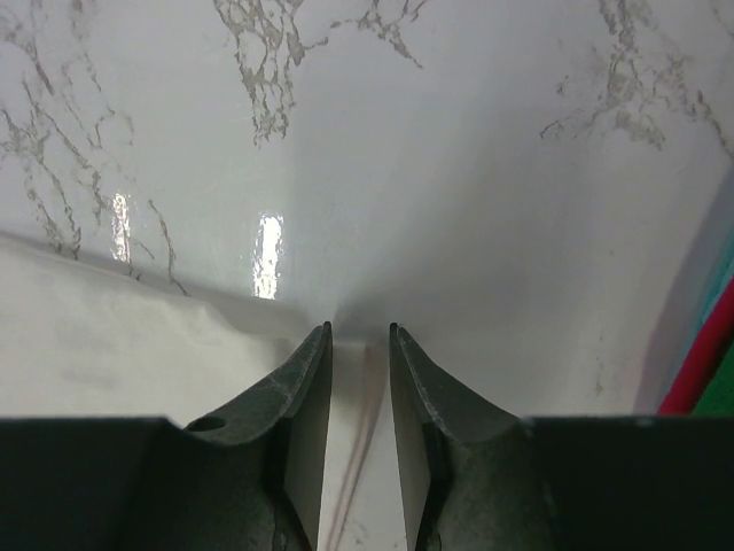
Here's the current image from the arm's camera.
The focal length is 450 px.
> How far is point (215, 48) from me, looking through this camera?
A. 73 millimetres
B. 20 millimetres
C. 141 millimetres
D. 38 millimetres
C.
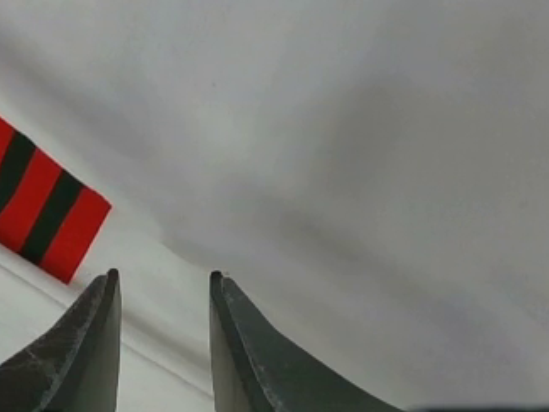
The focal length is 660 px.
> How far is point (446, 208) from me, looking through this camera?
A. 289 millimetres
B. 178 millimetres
B.
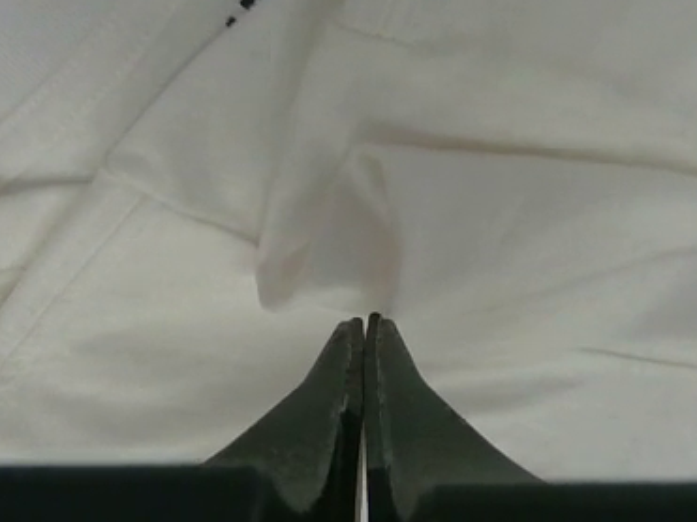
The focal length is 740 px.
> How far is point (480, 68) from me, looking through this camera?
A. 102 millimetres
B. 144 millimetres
B.
